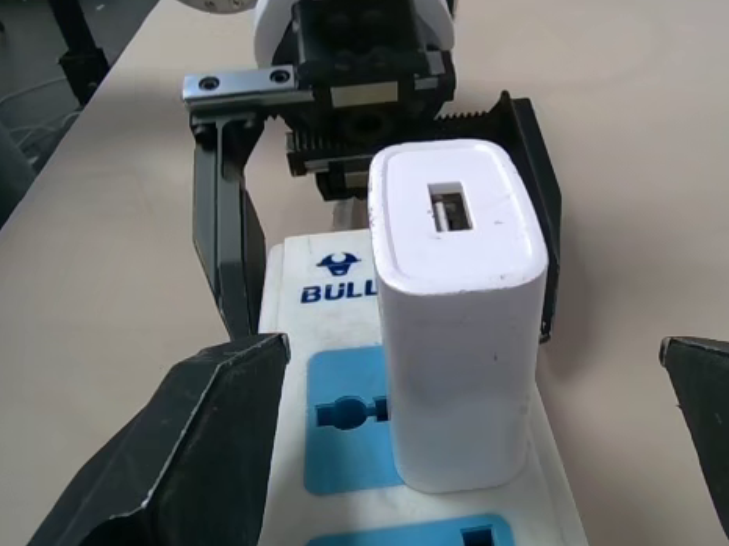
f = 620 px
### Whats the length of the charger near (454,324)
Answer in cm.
6.2 centimetres

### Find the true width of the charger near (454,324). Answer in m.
0.023 metres

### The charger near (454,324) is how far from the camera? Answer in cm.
8.6 centimetres

